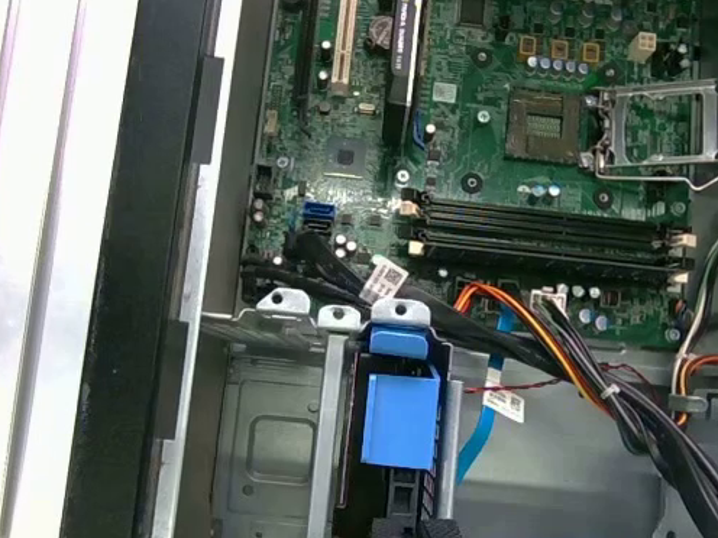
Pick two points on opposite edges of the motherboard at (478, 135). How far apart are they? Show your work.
True size ≈ 23.2 cm
Endpoints: (262, 109), (689, 161)
Size in pixels = √((689 - 262)² + (161 - 109)²) = 430 px
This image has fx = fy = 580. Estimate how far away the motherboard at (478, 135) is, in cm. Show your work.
Depth = focal length · true size / size in pixels = 580 · 23.2 / 430 = 31.3 cm
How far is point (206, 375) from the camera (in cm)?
27.2
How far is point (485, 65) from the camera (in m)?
0.326
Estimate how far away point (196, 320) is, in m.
0.157
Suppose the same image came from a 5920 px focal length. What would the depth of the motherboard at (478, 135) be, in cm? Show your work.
Depth = focal length · true size / size in pixels = 5920 · 23.2 / 430 = 319.4 cm
